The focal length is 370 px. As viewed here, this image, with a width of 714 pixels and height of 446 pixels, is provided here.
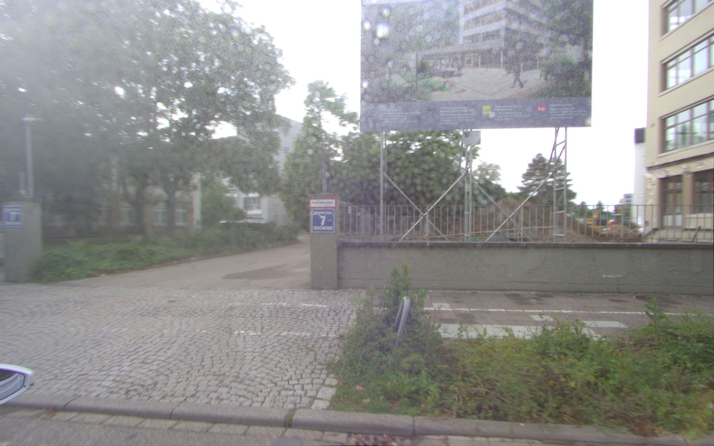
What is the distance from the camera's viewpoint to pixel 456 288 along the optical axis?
25.1 ft

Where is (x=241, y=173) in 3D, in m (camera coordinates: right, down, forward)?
(-5.79, -2.68, 18.18)

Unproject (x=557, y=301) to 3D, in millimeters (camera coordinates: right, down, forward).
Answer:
(3707, 1270, 6754)

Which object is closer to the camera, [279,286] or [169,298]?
[169,298]

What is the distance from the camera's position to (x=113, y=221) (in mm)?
31615

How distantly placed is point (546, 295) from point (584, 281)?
0.88 meters

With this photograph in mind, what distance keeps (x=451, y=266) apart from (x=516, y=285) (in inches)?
53.2

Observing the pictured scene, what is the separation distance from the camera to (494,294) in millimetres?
7380

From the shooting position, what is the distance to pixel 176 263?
12298 mm

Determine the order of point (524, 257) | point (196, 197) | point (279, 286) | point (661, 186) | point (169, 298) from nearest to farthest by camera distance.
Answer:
point (169, 298) → point (524, 257) → point (279, 286) → point (661, 186) → point (196, 197)

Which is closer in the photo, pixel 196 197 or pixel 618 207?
pixel 618 207

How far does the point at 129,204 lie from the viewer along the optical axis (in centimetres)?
3321

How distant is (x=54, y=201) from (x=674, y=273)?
2288cm

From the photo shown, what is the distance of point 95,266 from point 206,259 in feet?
14.6

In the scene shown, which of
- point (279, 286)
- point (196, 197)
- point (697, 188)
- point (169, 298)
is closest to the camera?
point (169, 298)

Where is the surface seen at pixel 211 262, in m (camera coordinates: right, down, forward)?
(-5.19, 1.11, 12.97)

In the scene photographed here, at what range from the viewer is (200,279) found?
9125 mm

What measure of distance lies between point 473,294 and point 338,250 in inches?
114

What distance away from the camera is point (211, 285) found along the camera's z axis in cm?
831

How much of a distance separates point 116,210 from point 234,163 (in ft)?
65.9

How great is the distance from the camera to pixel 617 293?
7.26 m

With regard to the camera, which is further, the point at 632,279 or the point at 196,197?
the point at 196,197

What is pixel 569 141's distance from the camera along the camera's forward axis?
795 centimetres
